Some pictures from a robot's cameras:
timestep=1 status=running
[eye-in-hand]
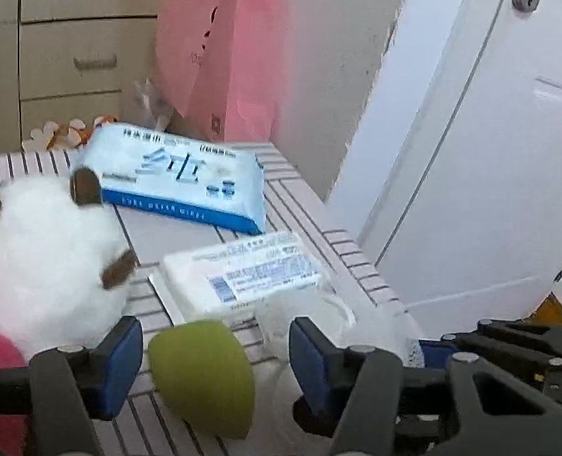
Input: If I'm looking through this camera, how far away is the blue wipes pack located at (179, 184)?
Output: Around 28.7 centimetres.
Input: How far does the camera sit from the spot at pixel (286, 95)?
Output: It's 65.8 centimetres away.
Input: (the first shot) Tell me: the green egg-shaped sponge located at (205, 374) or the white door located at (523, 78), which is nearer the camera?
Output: The green egg-shaped sponge is closest.
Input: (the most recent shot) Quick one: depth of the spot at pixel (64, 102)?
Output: About 97.4 centimetres from the camera.
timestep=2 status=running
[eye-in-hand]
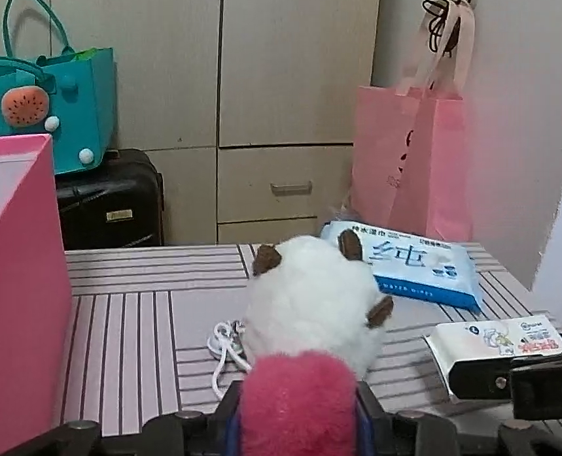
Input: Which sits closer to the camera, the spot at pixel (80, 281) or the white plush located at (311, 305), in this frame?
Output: Pretty sure it's the white plush located at (311, 305).
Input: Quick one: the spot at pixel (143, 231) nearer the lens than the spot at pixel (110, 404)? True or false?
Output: False.
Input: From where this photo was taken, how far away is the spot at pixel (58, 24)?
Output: That's 81.0 centimetres.
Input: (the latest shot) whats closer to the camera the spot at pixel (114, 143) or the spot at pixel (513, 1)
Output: the spot at pixel (513, 1)
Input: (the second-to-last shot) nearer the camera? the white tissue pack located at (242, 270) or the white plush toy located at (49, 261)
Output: the white plush toy
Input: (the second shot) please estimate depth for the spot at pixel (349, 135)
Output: 112.3 centimetres or so.
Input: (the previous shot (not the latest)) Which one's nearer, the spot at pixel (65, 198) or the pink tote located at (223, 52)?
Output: The spot at pixel (65, 198) is in front.
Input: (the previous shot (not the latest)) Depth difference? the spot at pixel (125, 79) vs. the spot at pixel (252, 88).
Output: 37.5 centimetres behind.
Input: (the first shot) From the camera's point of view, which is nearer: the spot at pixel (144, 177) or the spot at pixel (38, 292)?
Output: The spot at pixel (38, 292) sits closer.
